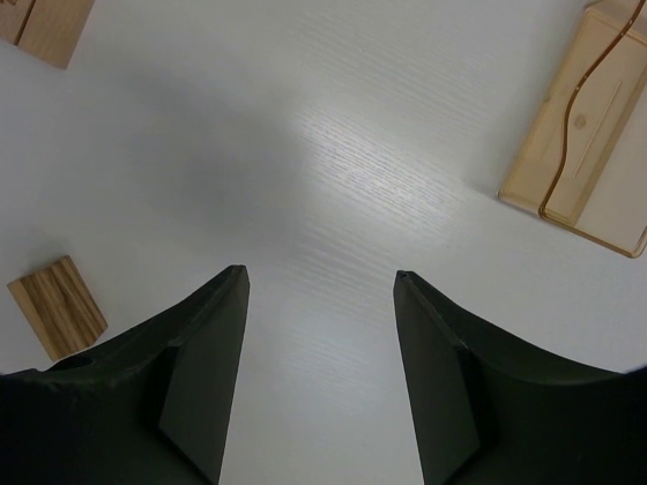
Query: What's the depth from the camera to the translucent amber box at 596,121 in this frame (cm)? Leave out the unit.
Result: 33.9
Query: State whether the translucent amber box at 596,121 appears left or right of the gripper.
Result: right
